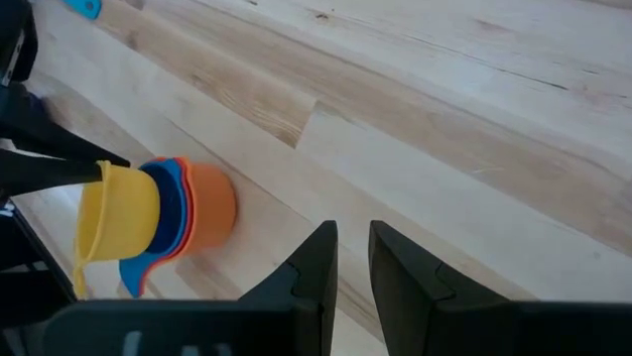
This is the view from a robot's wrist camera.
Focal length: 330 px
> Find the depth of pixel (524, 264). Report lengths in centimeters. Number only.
19
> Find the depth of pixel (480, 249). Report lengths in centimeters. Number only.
20
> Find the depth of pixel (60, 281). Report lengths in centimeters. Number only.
46
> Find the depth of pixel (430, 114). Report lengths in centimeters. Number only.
22
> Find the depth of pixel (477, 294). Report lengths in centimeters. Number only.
6
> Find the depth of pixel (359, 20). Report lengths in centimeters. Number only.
24
